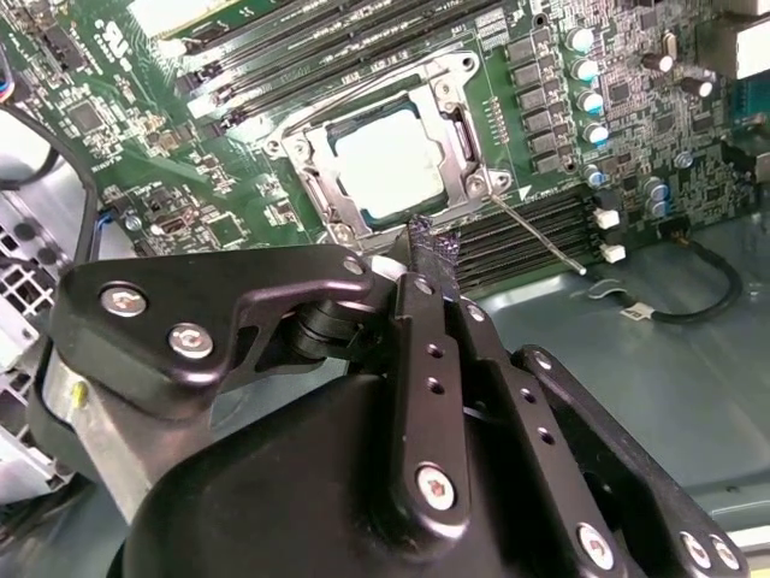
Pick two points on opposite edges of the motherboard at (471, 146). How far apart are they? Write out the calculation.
Actual size ≈ 30.4 cm
Edges: (73, 146), (723, 146)
Apparent size = 723 - 73 = 650 px
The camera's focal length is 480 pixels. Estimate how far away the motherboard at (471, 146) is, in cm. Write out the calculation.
Depth = focal length × actual size / apparent size = 480 × 30.4 / 650 = 22.4 cm
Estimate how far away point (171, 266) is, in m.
0.08
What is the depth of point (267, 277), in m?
0.09
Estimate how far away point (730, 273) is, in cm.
20.1
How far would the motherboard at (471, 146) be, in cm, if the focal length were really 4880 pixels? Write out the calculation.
Depth = focal length × actual size / apparent size = 4880 × 30.4 / 650 = 228.2 cm
